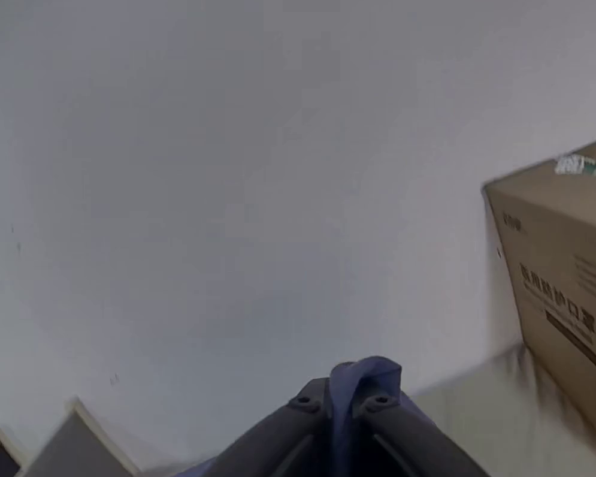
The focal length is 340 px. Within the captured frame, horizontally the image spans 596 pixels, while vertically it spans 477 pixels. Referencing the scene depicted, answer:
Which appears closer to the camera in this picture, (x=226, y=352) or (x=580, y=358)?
(x=580, y=358)

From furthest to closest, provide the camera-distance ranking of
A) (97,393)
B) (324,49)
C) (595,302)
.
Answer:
(97,393)
(324,49)
(595,302)

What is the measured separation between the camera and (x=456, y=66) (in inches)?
26.29

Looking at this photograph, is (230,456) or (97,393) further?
(97,393)

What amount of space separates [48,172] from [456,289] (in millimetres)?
1197

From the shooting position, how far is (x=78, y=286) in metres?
0.913

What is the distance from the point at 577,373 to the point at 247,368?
2.726 ft

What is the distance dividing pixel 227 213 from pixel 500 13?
838mm

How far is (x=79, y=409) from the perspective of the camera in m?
1.032

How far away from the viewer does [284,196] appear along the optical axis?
0.792 metres

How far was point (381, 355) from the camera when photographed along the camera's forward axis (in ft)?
2.881

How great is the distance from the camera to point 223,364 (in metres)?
0.925

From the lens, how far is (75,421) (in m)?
0.980

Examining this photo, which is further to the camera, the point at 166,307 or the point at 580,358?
the point at 166,307

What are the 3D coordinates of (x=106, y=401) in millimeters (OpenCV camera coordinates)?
(-704, 575, 1024)

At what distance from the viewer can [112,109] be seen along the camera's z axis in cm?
76.8

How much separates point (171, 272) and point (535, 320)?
933 mm

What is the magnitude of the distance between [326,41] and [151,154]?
1.625 feet

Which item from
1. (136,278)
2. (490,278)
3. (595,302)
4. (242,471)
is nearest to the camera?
(242,471)

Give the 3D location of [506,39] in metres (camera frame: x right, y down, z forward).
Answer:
(0.490, -0.491, 0.628)

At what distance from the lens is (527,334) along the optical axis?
0.745 m

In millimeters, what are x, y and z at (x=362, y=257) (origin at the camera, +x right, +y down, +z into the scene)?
(155, 47, 815)

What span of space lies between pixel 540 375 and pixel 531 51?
84.1cm
